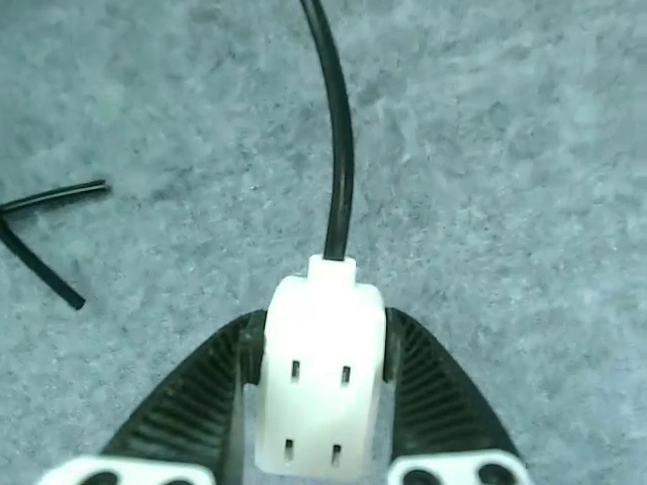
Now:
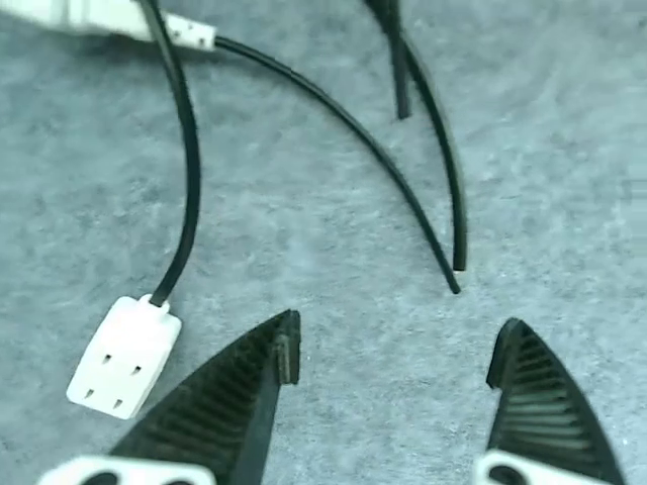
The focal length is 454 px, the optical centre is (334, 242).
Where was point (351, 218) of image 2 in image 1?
[634, 24]
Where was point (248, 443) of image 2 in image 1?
on the gripper
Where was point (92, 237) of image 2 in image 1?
[312, 178]
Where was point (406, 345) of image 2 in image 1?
out of view
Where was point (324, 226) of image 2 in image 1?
[601, 49]
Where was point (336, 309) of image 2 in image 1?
[639, 165]
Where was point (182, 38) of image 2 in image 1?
out of view
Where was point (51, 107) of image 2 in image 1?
[232, 24]
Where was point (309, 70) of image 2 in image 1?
out of view
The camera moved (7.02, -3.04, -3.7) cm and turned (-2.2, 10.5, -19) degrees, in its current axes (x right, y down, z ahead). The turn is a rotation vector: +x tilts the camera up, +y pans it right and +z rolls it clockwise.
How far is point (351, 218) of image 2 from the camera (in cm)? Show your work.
In image 1: (634, 24)
Lens distortion: small
Without the rotation = (634, 24) rotated by (2.2, -10.5, 19) degrees = (581, 114)
Disparity in x = 581 - 351 = 230 px
Pixels from centre = 581 - 334 = 247 px
Depth = (focal length * move right - pixels from centre * move ahead) / disparity = (454 * 7.02 - 247 * (-3.7)) / 230 = (3187.08 - (-913.9)) / 230 = 4100.98 / 230 = 17.8 cm
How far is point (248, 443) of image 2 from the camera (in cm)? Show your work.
In image 1: it moves with the camera, so can't triangulate
Estimated depth: about 8.5 cm
